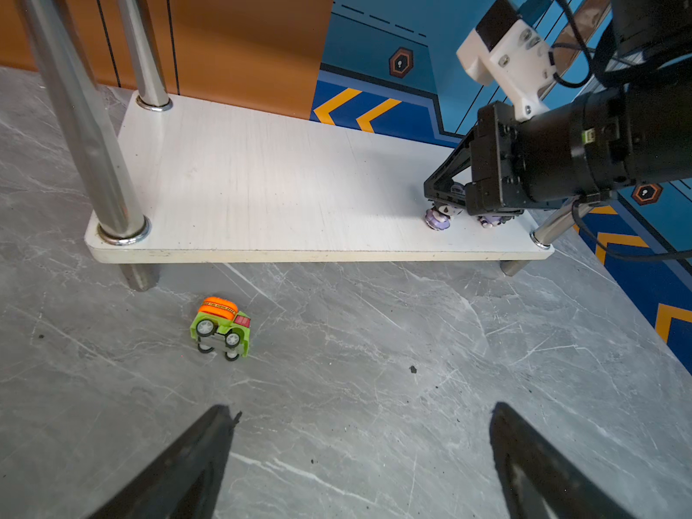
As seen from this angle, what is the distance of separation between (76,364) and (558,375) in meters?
0.48

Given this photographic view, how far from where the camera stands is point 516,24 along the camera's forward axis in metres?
0.19

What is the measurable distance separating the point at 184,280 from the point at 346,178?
19.2 centimetres

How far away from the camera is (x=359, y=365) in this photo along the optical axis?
28.4 cm

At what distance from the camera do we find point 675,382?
0.41m

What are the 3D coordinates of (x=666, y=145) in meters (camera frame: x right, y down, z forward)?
(0.160, -0.053, 0.136)

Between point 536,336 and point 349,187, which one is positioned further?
point 536,336

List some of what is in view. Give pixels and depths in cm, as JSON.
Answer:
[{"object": "green-and-orange car", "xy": [221, 328], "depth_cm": 23.9}]

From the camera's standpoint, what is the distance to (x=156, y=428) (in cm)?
21.5

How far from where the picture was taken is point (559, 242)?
53.0cm

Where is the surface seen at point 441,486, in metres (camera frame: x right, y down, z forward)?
(0.082, 0.179, 0.246)

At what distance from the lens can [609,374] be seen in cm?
37.8

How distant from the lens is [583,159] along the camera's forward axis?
0.16 meters

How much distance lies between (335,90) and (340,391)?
44.8 centimetres

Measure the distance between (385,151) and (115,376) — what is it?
1.162ft

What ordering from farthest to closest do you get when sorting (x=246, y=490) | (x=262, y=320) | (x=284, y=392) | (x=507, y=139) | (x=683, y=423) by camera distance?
(x=683, y=423) > (x=262, y=320) > (x=284, y=392) > (x=246, y=490) > (x=507, y=139)

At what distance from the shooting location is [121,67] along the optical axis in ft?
1.36

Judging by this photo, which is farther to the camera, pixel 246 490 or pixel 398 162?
pixel 398 162
